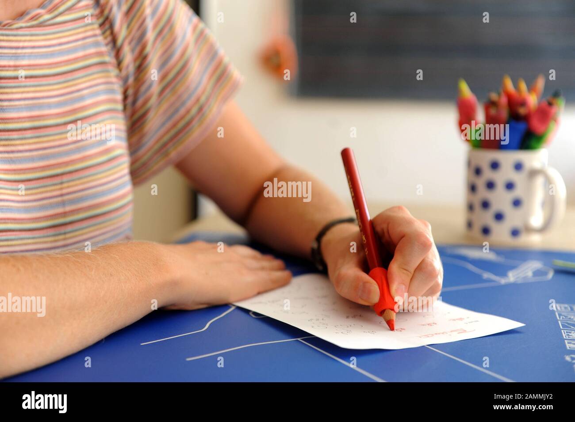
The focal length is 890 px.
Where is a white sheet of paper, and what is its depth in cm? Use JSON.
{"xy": [365, 322], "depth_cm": 70.8}
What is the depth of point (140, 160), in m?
0.965
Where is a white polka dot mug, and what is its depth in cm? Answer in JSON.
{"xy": [512, 195], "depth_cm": 100.3}
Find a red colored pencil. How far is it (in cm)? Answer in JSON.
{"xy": [369, 239], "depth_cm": 74.7}
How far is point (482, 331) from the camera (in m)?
0.695
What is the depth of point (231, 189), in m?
0.986
